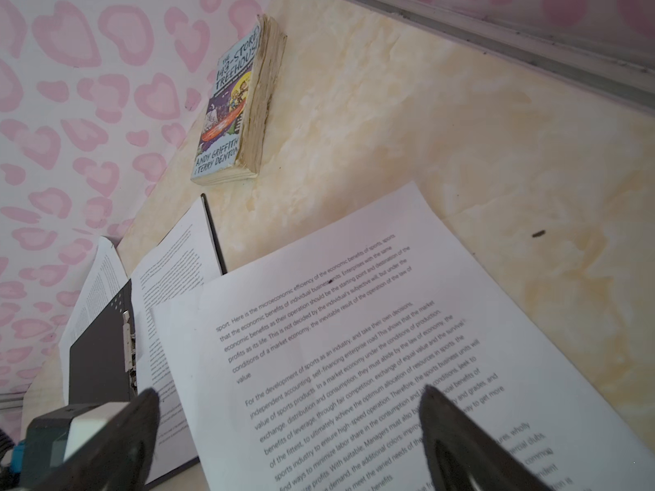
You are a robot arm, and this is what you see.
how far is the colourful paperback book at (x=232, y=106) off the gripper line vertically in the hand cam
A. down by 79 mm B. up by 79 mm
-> B
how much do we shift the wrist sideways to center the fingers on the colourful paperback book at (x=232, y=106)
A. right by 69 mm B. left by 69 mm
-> B
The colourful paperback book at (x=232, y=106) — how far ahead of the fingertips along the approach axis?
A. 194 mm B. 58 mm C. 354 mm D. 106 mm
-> C
